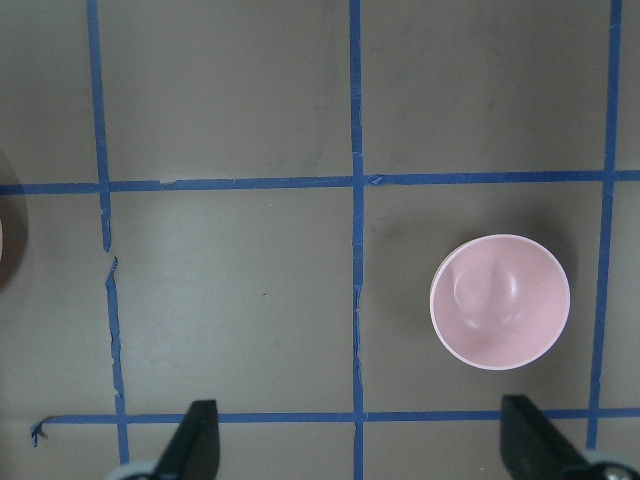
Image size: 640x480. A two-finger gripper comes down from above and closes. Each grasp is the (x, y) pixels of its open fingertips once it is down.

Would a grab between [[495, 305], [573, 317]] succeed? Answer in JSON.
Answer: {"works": true}

